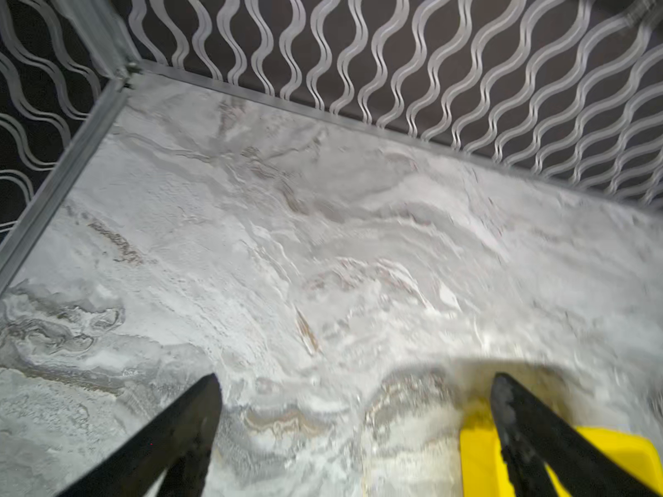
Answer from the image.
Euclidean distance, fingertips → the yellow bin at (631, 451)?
Distance from the claw tips to the yellow bin at (631, 451) is estimated at 366 mm.

